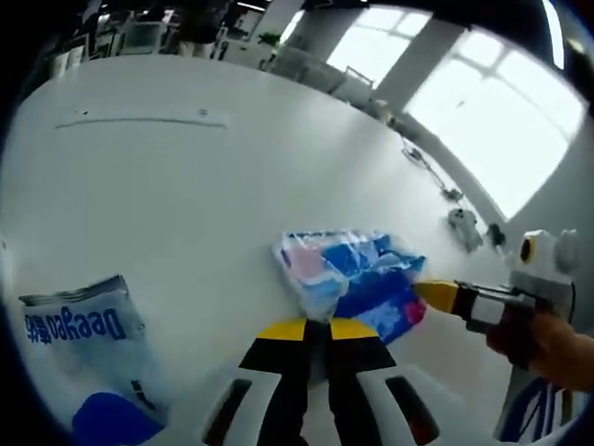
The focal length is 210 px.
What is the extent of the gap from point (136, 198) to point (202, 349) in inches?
4.72

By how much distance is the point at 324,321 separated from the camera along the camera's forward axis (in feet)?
0.386

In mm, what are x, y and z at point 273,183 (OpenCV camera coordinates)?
(-24, -40, 210)

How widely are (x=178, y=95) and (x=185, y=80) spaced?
11.2 centimetres

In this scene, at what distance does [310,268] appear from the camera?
0.444ft

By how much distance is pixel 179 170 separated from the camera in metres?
0.165

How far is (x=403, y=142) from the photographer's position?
0.940m

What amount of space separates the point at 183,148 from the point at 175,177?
0.163 feet

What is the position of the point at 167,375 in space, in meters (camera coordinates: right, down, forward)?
(-0.069, 0.077, 0.070)

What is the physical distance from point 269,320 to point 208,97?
1.167 ft

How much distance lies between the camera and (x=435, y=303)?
0.149 meters

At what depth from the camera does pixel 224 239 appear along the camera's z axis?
0.143m

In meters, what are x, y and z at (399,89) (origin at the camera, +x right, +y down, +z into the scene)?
(1.263, -1.718, 2.014)

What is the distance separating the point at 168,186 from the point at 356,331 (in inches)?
6.70

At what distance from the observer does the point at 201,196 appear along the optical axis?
158mm

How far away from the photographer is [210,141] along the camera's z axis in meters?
0.212

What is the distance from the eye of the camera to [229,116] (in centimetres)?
27.2

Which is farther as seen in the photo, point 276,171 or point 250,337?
point 276,171

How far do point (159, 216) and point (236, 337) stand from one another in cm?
9.9

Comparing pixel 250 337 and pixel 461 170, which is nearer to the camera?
pixel 250 337

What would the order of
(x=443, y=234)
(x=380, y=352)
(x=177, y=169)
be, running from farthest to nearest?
(x=443, y=234) > (x=177, y=169) > (x=380, y=352)

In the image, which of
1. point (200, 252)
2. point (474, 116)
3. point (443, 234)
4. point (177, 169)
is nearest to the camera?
point (200, 252)

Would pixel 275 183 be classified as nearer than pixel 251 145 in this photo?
Yes
